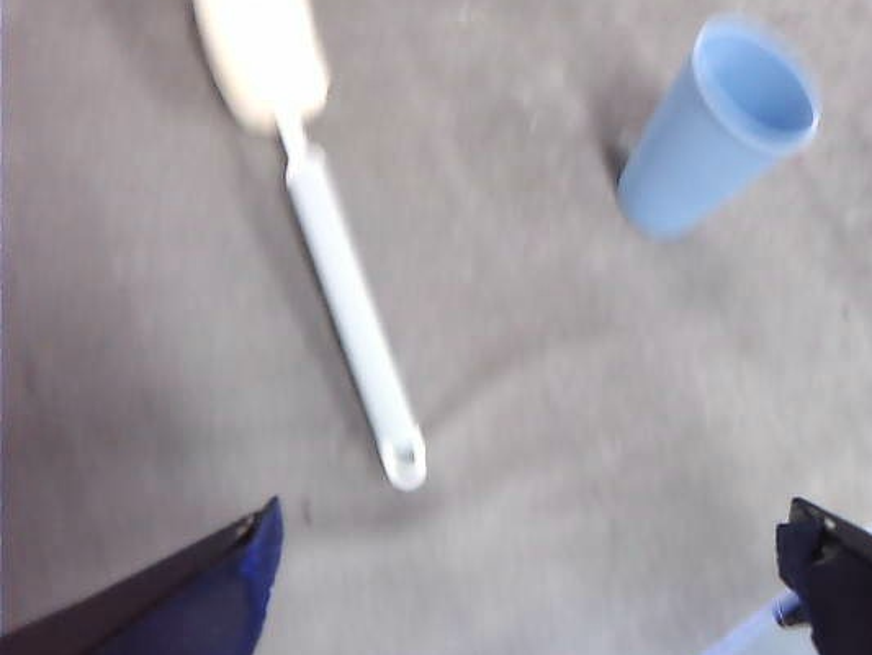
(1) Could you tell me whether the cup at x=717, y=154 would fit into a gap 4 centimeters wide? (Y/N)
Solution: N
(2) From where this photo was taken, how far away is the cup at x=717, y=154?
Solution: 40.7 centimeters
